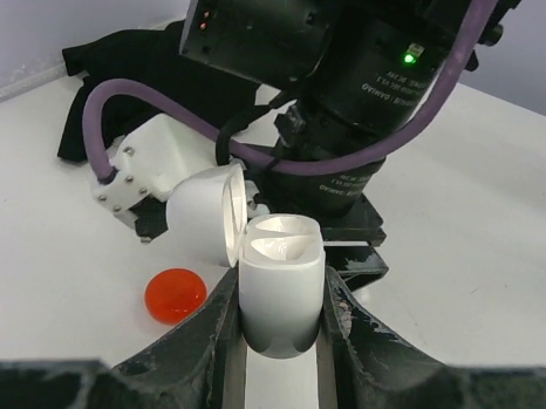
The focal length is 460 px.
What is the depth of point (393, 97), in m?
0.208
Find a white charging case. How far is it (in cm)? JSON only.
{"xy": [275, 250], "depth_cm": 10.7}
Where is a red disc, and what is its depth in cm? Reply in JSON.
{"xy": [177, 293], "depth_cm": 36.6}
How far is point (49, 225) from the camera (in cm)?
42.3
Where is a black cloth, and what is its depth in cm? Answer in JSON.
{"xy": [143, 56], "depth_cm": 51.7}
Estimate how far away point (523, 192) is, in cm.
53.4
